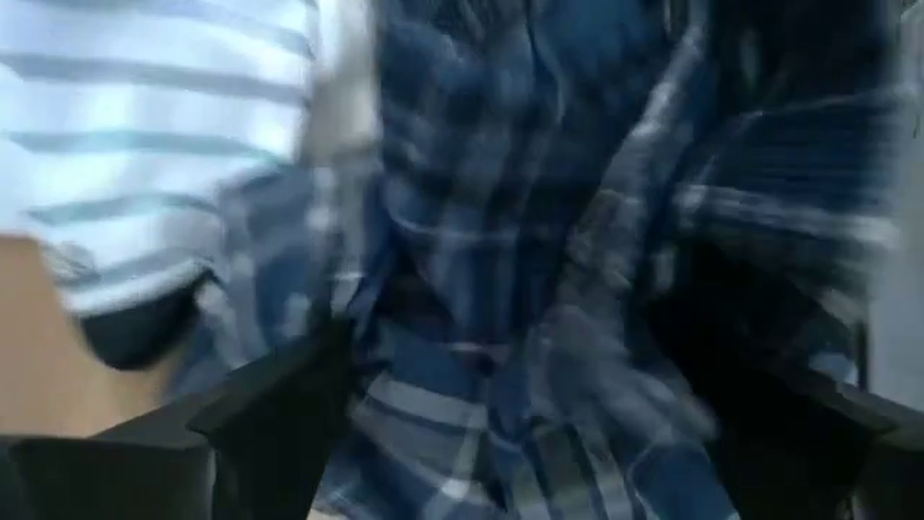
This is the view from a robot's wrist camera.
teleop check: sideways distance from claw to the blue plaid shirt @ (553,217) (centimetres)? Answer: 1.1 cm to the right, approximately.
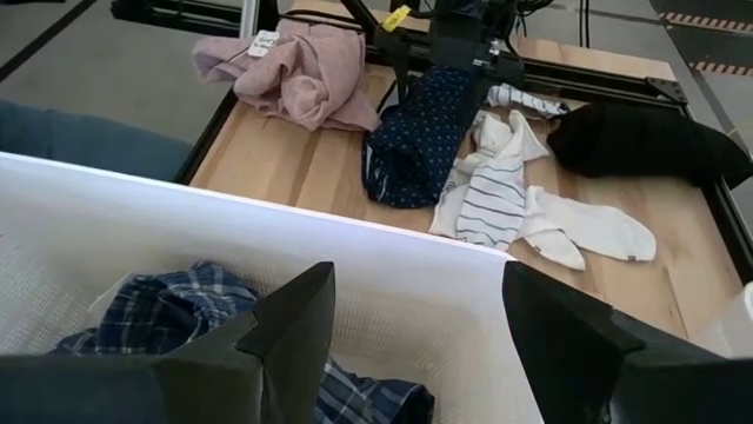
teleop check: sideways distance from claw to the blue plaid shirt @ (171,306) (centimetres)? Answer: 16.2 cm to the left, approximately.
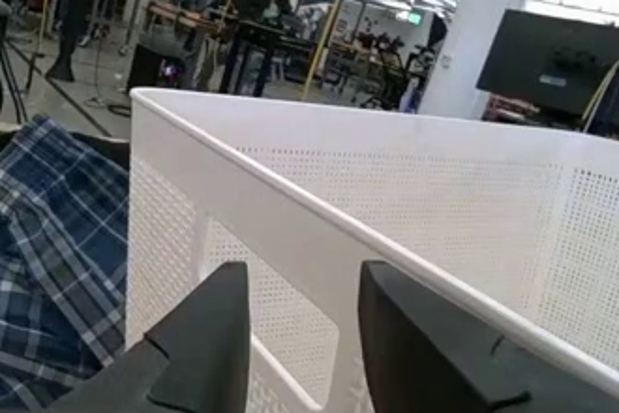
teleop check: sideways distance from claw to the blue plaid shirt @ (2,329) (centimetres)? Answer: 14.3 cm to the left, approximately.
